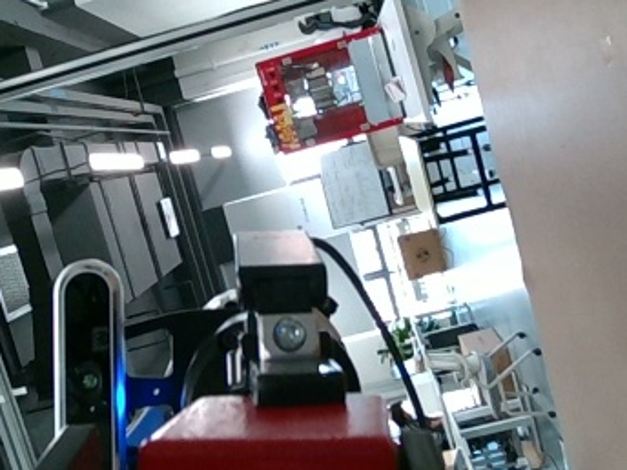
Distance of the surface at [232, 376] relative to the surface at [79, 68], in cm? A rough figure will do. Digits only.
140
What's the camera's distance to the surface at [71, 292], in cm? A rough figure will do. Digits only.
31
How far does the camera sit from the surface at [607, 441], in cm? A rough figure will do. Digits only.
118
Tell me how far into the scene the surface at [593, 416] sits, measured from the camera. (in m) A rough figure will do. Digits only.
1.23
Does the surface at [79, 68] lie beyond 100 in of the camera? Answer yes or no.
No.
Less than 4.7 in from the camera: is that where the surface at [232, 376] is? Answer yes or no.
No.
